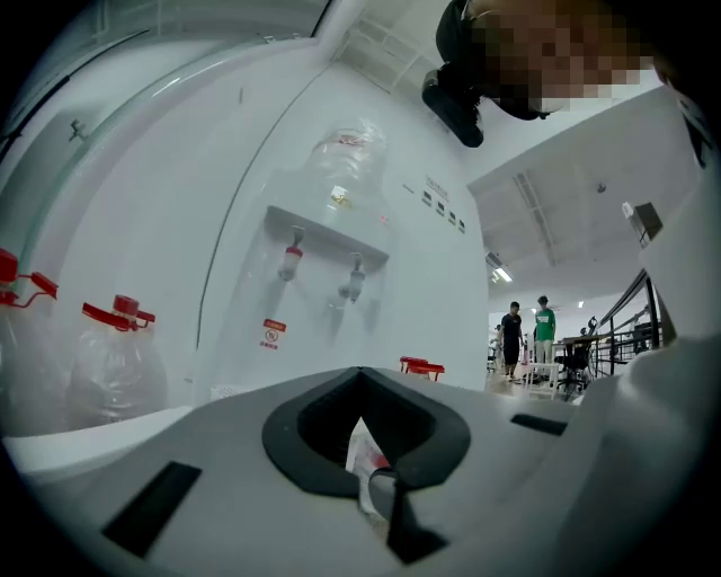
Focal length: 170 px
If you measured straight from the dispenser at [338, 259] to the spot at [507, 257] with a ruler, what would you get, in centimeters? I get 586.2 cm.
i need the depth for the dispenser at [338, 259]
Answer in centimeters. Roughly 31.8 cm.
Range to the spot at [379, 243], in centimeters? 32.6 cm from the camera.
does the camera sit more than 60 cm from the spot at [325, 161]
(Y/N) N
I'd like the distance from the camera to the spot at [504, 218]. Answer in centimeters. 269.9 cm or so.
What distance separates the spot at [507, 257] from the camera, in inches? 158.5 in or so.
